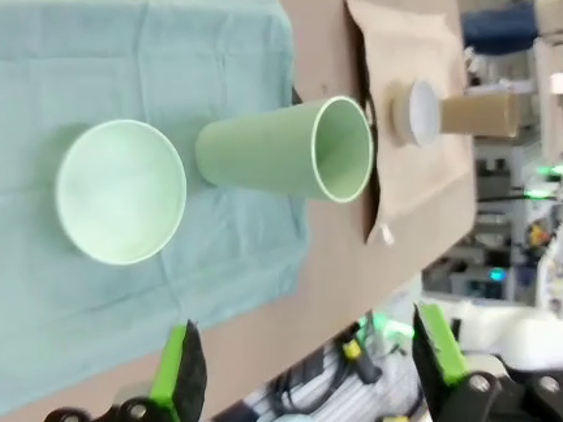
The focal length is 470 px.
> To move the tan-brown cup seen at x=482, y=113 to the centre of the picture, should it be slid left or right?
Left
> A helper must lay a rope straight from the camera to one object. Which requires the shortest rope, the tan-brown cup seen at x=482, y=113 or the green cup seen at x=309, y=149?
The green cup
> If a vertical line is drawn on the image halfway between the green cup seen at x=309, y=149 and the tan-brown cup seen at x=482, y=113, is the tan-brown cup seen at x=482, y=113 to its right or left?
Right
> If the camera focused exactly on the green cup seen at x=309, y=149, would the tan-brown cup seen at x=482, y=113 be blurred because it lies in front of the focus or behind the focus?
Behind the focus
